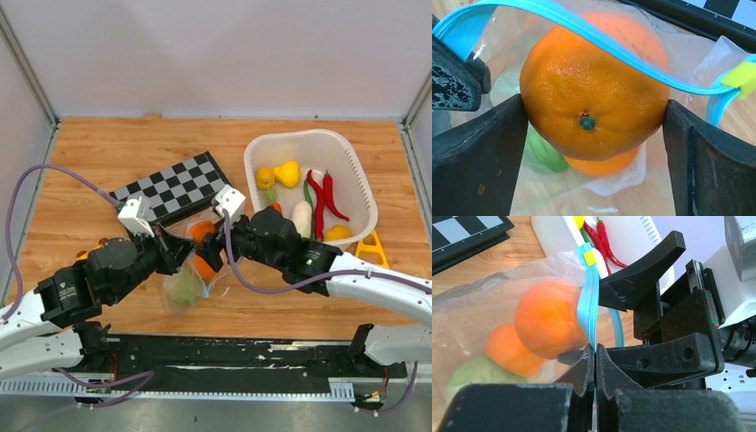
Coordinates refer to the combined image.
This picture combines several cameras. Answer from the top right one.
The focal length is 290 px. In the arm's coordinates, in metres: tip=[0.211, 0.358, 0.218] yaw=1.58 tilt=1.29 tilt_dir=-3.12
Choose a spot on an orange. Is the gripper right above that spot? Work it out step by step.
Orange: pixel (593, 97)
Where the gripper would land: (595, 103)
Offset right in the image: about 0.003 m
Offset up in the image: about -0.007 m, ignoring height (the point only appears above the landing spot because of the viewpoint)
Image right, in the arm's axes = (cos(yaw), sin(yaw)) = (cos(1.58), sin(1.58)) = (-0.009, 1.000)
Image up, in the arm's axes = (-sin(yaw), cos(yaw)) = (-1.000, -0.009)
Move = offset right * image right + offset up * image up = 0.003 * (-0.009, 1.000) + (-0.007) * (-1.000, -0.009) = (0.007, 0.003) m
Goal = tip + move = (0.211, 0.358) + (0.007, 0.003) = (0.218, 0.361) m
Distance to move = sqrt(0.007^2 + 0.003^2) = 0.008 m
Lined up (within 0.02 m)? 0.008 < 0.02, so yes
